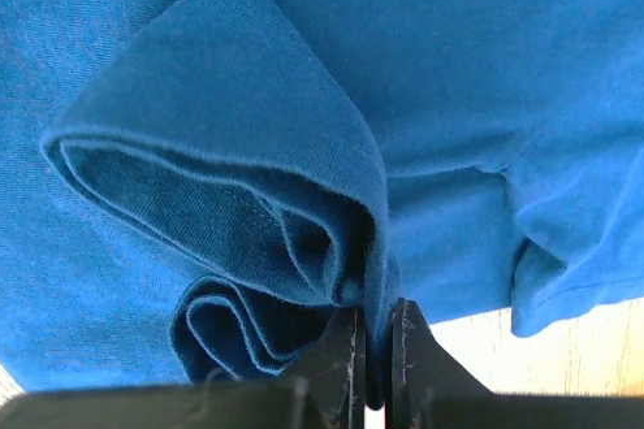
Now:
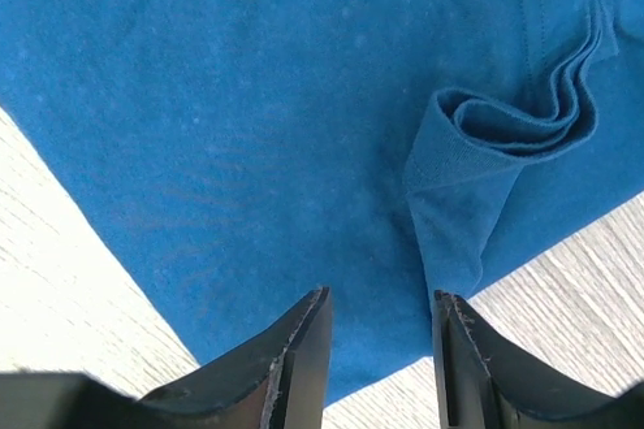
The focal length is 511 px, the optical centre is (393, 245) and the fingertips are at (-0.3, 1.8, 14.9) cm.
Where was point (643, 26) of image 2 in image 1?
[526, 223]
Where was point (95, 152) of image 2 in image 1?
out of view
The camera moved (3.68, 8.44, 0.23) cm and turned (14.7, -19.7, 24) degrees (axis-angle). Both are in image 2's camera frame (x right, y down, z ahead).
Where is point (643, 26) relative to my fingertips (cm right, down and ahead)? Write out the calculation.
In image 1: (526, 223)
Lens distortion: small
With the camera's turn undone = (526, 223) rotated by (-14.7, 19.7, -24) degrees = (743, 257)
Parallax in y = 257 - 26 = 231 px
Pixels from centre = 257 - 245 = 12 px
Depth = (focal length * move down - pixels from centre * move ahead) / parallax = (511 * 8.44 - 12 * 0.23) / 231 = (4312.84 - 2.76) / 231 = 4310.08 / 231 = 18.7 cm
Right of the camera: about 9.3 cm
Down from the camera: about -8.1 cm
Offset = (right, down, depth) - fingertips = (9.3, -8.1, 18.7) - (-0.3, 1.8, 14.9) = (9.6, -9.9, 3.8) cm
Would closing now pinch that exact spot? no
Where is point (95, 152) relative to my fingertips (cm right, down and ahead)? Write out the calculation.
In image 1: out of view, so can't triangulate
Depth by eye: about 16.9 cm
Right of the camera = (x - centre x) * depth / focal length = (95 - 393) * 16.9 / 511 = -9.9 cm
Down from the camera = (y - centre y) * depth / focal length = (152 - 245) * 16.9 / 511 = -3.1 cm
Offset = (right, down, depth) - fingertips = (-9.9, -3.1, 16.9) - (-0.3, 1.8, 14.9) = (-9.6, -4.9, 2.0) cm
Would closing now pinch that exact spot? no
